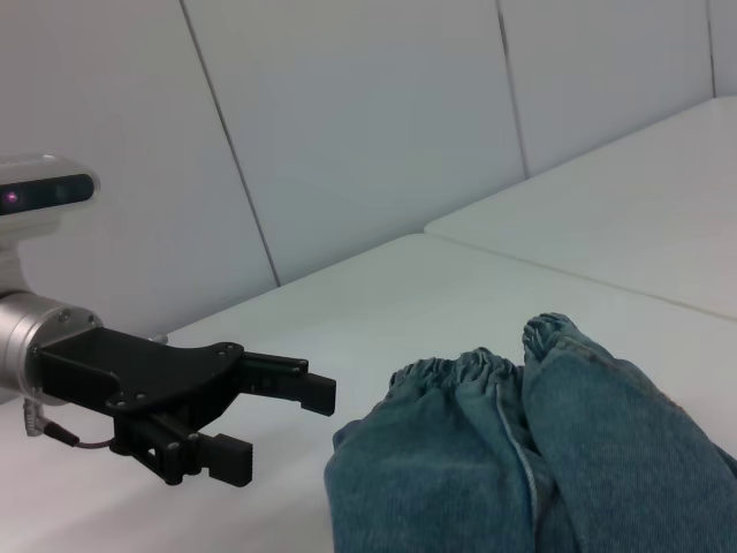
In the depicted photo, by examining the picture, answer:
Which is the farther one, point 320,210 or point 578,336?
point 320,210

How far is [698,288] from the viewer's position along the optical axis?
0.579 meters

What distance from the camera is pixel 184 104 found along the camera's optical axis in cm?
76.9

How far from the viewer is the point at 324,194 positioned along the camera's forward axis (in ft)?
2.843

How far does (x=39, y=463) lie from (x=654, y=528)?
51.1cm

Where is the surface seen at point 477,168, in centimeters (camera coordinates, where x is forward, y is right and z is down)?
(95.3, 14.0, -15.1)

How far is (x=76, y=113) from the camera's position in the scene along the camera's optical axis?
0.726 metres

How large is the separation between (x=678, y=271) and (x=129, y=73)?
577mm

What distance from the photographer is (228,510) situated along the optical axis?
1.551 ft

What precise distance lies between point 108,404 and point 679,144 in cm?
83.8

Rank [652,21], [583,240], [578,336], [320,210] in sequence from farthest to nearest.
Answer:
[652,21]
[320,210]
[583,240]
[578,336]

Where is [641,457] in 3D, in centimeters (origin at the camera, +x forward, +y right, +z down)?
(31.6, 12.0, 8.1)

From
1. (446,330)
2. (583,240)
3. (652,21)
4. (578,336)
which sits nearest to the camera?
(578,336)

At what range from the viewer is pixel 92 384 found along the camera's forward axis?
380 millimetres

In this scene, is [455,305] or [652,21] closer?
[455,305]

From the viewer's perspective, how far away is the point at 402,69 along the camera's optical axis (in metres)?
0.867

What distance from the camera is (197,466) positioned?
34.9 cm

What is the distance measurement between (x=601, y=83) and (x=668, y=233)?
1.281ft

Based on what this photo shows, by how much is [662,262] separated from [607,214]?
15.2 cm

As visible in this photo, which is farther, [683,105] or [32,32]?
[683,105]

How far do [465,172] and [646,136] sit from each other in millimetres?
287

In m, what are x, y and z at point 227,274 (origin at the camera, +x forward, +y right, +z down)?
(0.840, -0.178, -0.005)

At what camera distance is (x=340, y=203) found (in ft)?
2.882
